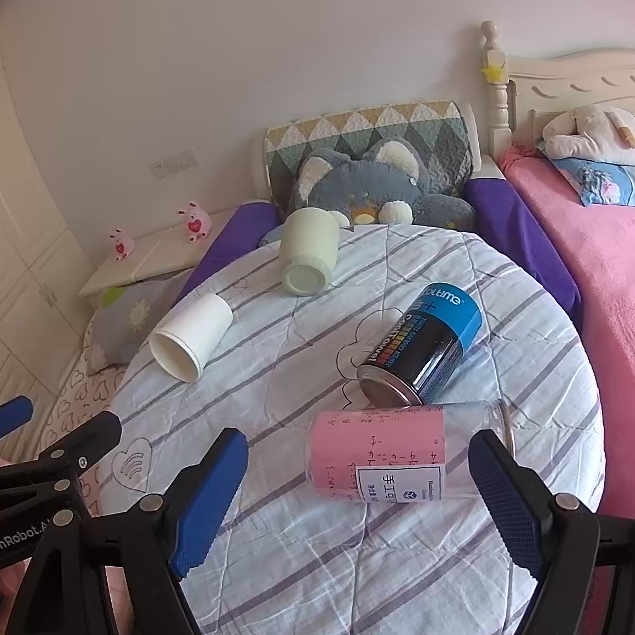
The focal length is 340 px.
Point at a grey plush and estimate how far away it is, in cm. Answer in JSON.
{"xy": [355, 188], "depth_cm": 89.1}
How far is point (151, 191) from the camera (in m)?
1.281
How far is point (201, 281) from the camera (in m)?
0.787
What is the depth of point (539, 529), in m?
0.064
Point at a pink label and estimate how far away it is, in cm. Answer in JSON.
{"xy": [349, 441], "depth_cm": 20.9}
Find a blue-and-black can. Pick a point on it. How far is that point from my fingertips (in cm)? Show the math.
Where the fingertips would meet: pixel (359, 439), depth ≈ 12.9 cm
Blue-and-black can: pixel (419, 354), depth ≈ 25.2 cm
Ahead = object depth - fingertip depth = 25.2 - 12.9 = 12.3 cm
Right of the fingertips ≈ 4.6 cm
Down from the fingertips ≈ -3.0 cm
Distance = sqrt(ahead^2 + right^2 + down^2) = sqrt(12.3^2 + 4.6^2 + (-3.0)^2) = 13.5 cm
